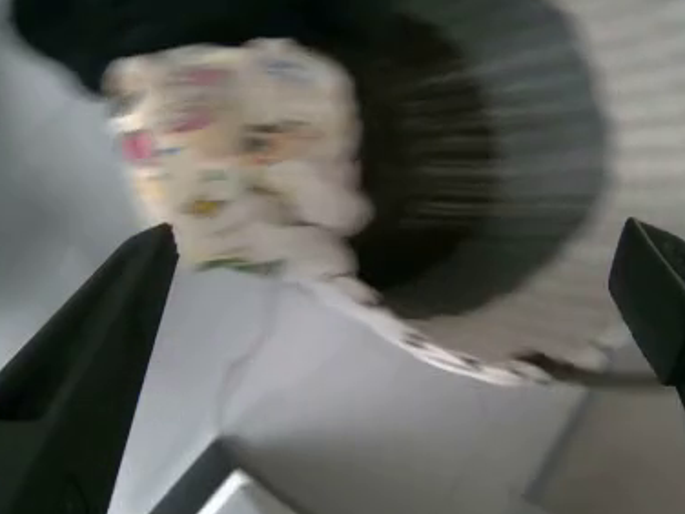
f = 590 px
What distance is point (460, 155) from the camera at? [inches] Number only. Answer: 29.6
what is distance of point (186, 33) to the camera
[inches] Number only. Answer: 11.0
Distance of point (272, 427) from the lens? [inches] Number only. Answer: 32.9
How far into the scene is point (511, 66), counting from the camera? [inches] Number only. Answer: 25.4
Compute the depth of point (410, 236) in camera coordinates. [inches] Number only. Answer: 30.2
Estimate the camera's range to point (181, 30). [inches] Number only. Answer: 11.0
